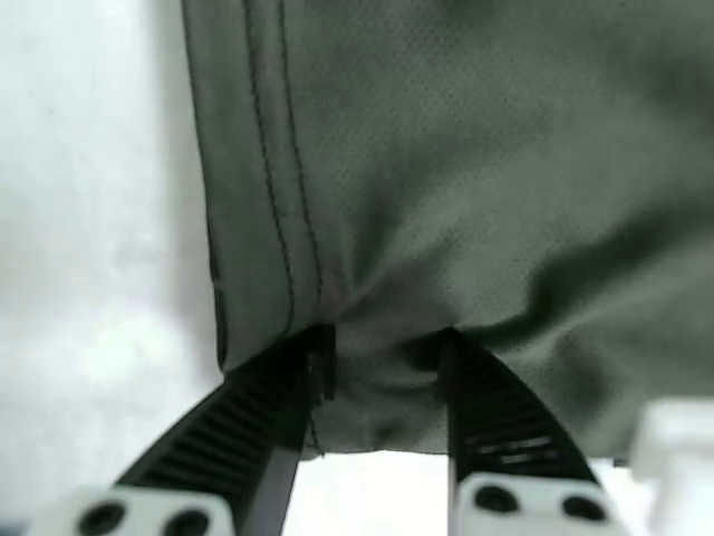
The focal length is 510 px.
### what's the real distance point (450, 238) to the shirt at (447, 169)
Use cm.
1.8 cm

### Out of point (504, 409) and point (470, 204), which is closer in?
point (504, 409)

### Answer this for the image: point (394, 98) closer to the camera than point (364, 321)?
yes

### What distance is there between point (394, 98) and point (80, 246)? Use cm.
8.3 cm

